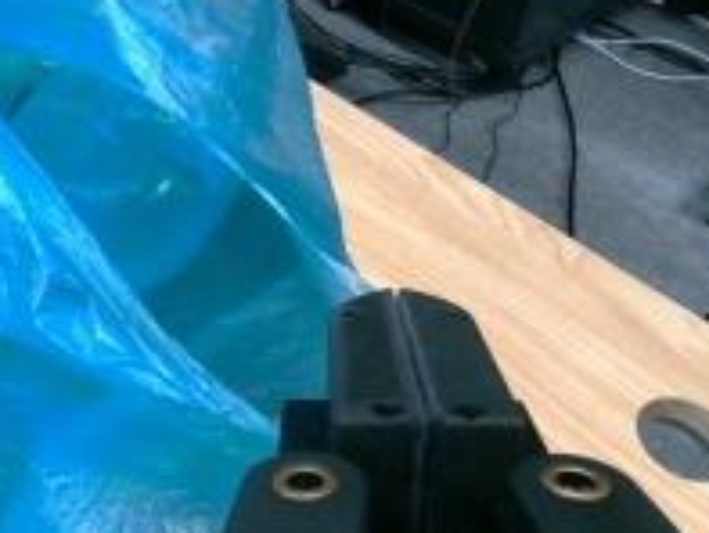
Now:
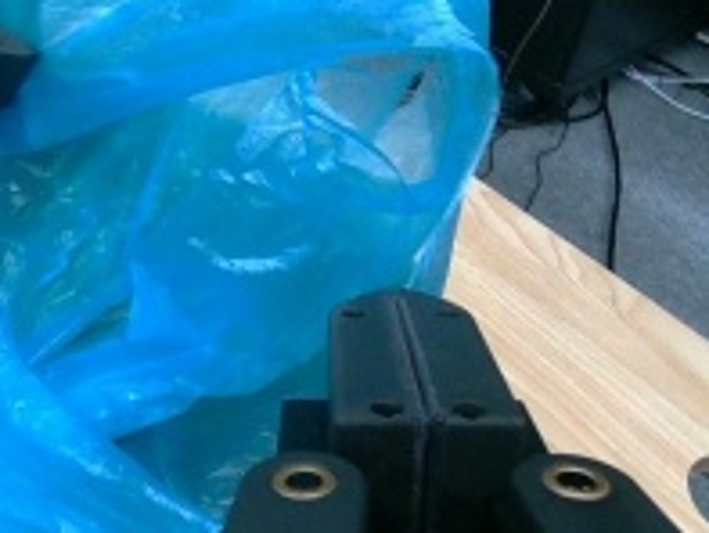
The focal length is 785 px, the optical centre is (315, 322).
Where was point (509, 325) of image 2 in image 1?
[454, 285]
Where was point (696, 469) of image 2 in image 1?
[644, 413]
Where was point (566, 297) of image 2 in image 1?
[512, 255]
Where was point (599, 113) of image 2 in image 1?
[551, 79]
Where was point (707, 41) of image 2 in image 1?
[653, 1]
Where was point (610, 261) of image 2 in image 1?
[569, 225]
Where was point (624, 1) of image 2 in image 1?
out of view
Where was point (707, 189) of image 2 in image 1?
[661, 147]
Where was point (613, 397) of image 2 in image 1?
[561, 350]
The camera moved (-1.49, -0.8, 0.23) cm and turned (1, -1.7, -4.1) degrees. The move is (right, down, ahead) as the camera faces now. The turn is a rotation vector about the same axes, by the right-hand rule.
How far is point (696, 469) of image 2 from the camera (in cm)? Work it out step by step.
Same point in image 1: (644, 413)
Lens distortion: small
Without the rotation = (644, 413) rotated by (-1, 1.7, 4.1) degrees = (665, 453)
Shift in x = 665 - 696 = -31 px
Pixels from centre = 665 - 315 = 350 px
Depth = (focal length * move right - pixels from centre * move ahead) / shift = (785 * (-1.49) - 350 * 0.23) / (-31) = (-1169.65 - 80.5) / (-31) = -1250.15 / (-31) = 40.3 cm
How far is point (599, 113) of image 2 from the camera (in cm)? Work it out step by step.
Same point in image 1: (551, 79)
Lens distortion: small
Without the rotation = (551, 79) rotated by (-1, 1.7, 4.1) degrees = (592, 110)
Shift in x = 592 - 599 = -7 px, too small to triangulate
Estimated depth ~ 176.0 cm
